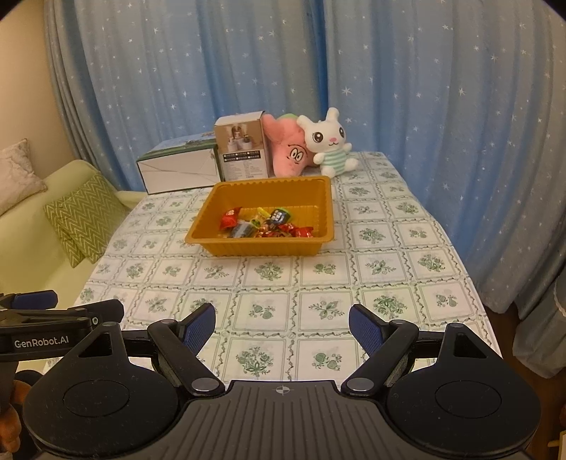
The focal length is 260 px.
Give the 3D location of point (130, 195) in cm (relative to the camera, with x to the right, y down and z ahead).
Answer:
(-82.2, -26.7, 124.0)

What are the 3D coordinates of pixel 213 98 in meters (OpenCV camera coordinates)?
(-0.280, -0.592, 0.924)

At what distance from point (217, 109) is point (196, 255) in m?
0.729

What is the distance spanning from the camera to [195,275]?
47.9 cm

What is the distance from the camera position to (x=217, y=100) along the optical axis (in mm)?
938

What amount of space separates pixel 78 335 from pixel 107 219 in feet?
4.362

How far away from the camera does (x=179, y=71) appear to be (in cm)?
83.1

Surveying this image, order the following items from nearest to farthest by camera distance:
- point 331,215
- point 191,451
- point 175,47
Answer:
1. point 191,451
2. point 331,215
3. point 175,47

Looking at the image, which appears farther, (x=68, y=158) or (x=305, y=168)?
(x=68, y=158)

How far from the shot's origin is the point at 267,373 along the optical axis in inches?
12.66

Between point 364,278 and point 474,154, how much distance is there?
70.1 centimetres

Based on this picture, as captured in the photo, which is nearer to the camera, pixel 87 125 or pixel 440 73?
pixel 440 73

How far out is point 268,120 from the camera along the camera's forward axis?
2.159ft

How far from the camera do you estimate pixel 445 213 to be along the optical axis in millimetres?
899

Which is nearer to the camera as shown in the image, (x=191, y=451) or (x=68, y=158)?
(x=191, y=451)

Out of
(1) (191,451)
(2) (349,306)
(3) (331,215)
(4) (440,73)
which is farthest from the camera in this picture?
(4) (440,73)

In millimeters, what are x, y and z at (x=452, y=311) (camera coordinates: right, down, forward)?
(264, 104, 342)

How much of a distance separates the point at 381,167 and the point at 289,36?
0.500 meters

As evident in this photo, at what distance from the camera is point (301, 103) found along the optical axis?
0.773 m

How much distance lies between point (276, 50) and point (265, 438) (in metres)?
0.960

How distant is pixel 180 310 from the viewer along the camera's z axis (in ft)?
1.370

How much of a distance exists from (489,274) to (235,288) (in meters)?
1.241

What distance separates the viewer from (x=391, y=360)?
6.6 cm
